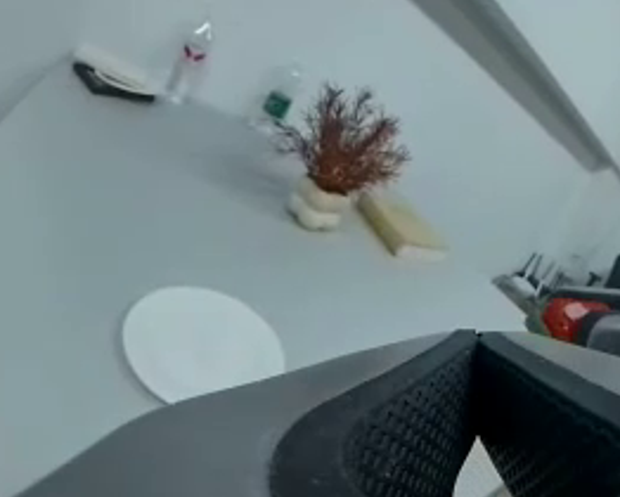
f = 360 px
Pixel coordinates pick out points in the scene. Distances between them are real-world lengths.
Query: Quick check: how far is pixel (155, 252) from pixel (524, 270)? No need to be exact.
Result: 2534 mm
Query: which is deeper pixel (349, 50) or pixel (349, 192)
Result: pixel (349, 50)
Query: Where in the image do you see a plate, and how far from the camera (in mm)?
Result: (204, 344), 376 mm
